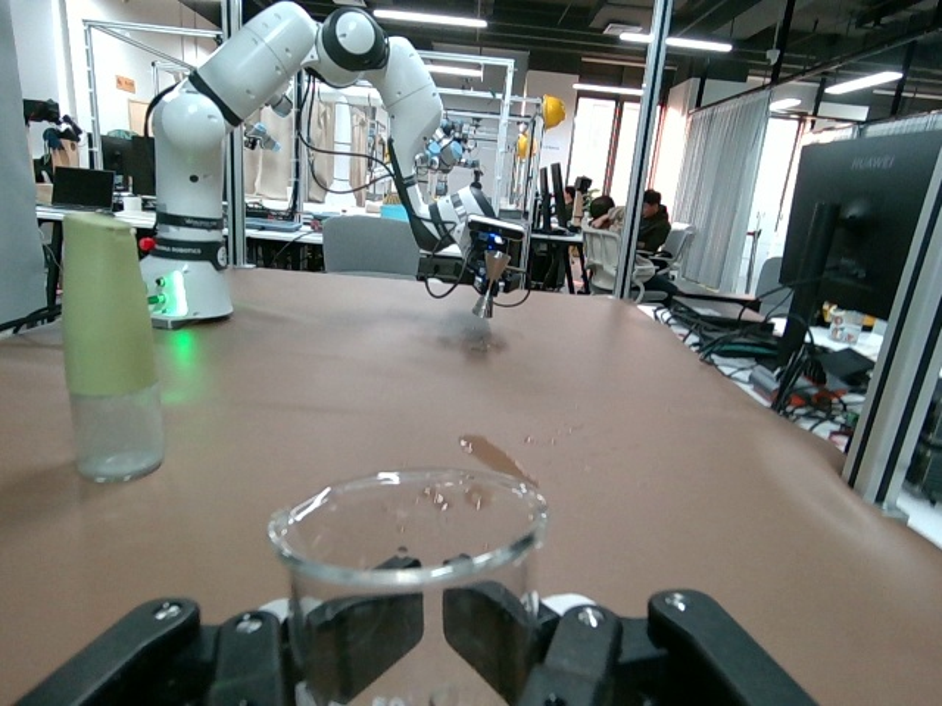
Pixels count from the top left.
the bottle @ [106, 316] measured length: 238 mm
distant one of the bottle @ [106, 316], the cup @ [457, 592]: The bottle
the bottle @ [106, 316] ↔ the cup @ [457, 592] distance: 498 mm
